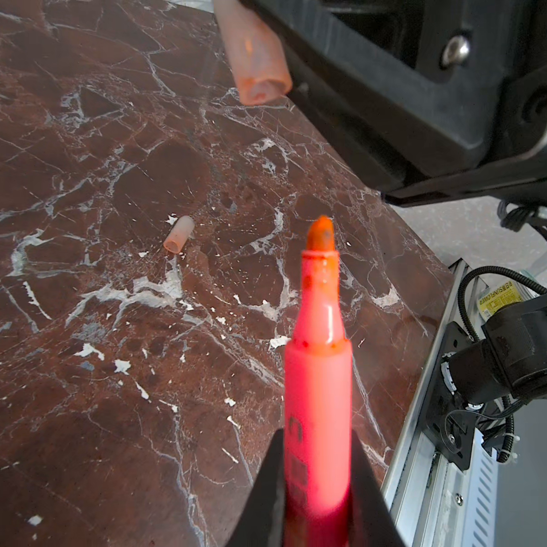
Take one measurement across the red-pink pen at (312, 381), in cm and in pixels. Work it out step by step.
Physical size ~ 1.4 cm
Edges: (285, 381), (352, 381)
Apparent size = 352 - 285 = 67 px
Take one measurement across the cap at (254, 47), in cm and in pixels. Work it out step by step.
Physical size ~ 1.5 cm
Edges: (226, 56), (280, 39)
Apparent size = sqrt((280 - 226)**2 + (56 - 39)**2) = 57 px
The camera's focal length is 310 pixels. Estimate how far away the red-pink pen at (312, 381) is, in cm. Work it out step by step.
Distance = focal length * physical size / apparent size = 310 * 1.4 / 67 = 6.5 cm
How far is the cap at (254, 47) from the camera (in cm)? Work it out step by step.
Distance = focal length * physical size / apparent size = 310 * 1.5 / 57 = 8.2 cm
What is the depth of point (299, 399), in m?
0.061
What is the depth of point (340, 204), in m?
0.505
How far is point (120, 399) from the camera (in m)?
0.208
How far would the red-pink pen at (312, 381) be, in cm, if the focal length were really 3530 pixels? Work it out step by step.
Distance = focal length * physical size / apparent size = 3530 * 1.4 / 67 = 73.8 cm
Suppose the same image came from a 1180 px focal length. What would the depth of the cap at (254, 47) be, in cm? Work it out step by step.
Distance = focal length * physical size / apparent size = 1180 * 1.5 / 57 = 31.1 cm
